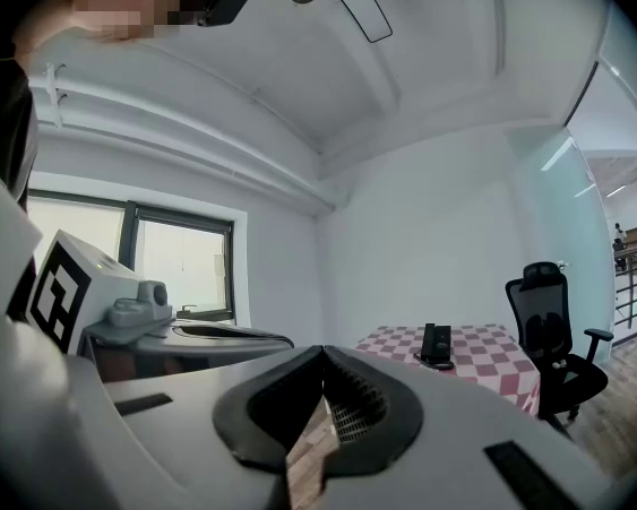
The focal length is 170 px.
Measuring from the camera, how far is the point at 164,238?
44.61 inches

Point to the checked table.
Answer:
(491, 353)

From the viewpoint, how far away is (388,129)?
6.091 feet

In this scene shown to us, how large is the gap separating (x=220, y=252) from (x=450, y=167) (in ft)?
7.998

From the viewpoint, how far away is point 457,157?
4.269 feet

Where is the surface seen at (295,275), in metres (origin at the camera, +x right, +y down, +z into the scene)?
(-0.252, 0.226, 1.883)

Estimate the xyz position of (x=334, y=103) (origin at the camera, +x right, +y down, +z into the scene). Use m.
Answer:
(0.203, -2.071, 1.898)

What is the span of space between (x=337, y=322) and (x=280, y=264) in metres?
1.011

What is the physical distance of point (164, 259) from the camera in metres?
1.112

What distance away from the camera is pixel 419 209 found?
1539 mm

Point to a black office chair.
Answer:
(550,333)

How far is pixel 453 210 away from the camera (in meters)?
1.339

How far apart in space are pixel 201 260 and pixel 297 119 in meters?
2.261

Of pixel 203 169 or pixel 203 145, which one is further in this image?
pixel 203 169

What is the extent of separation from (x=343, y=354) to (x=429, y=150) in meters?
2.167

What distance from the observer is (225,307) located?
1.477 meters

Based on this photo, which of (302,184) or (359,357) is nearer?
(359,357)

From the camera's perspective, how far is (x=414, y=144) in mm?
1581
